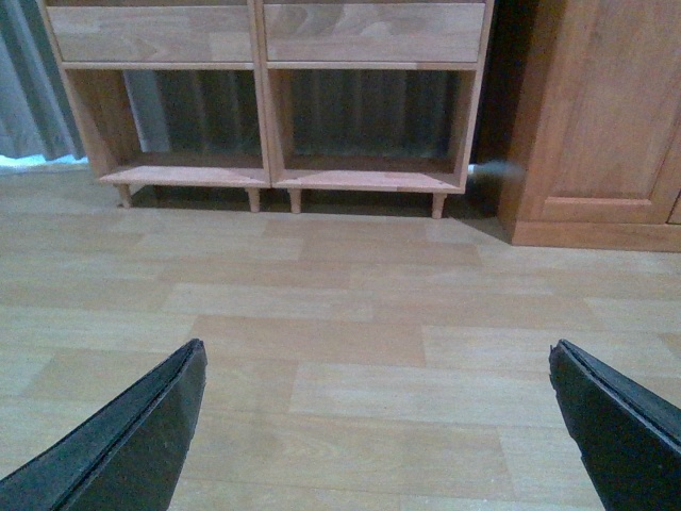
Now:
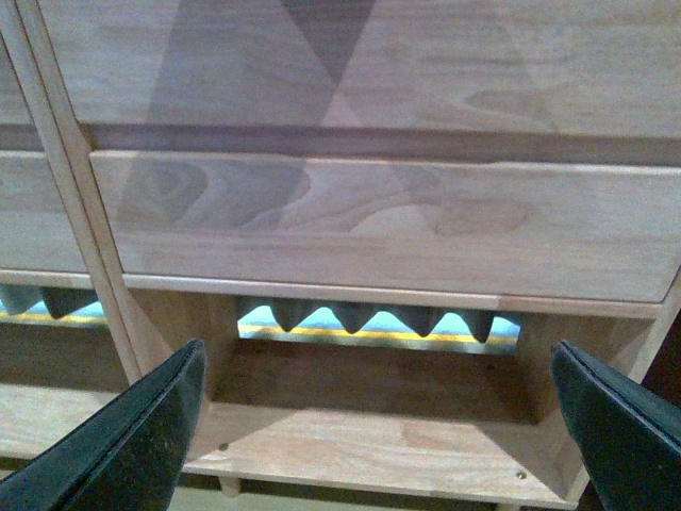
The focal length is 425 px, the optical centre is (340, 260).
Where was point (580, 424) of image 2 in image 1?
on the gripper
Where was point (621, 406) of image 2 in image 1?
on the gripper
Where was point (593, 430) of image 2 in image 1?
on the gripper
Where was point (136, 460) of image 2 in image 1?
on the gripper
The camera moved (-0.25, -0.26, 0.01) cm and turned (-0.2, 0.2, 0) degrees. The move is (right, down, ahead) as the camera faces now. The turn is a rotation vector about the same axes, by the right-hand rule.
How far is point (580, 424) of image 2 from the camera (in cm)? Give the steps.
In image 1: it moves with the camera, so can't triangulate
Estimated depth ≈ 8.9 cm
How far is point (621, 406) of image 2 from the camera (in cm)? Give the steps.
In image 1: it moves with the camera, so can't triangulate
Estimated depth ≈ 7.8 cm
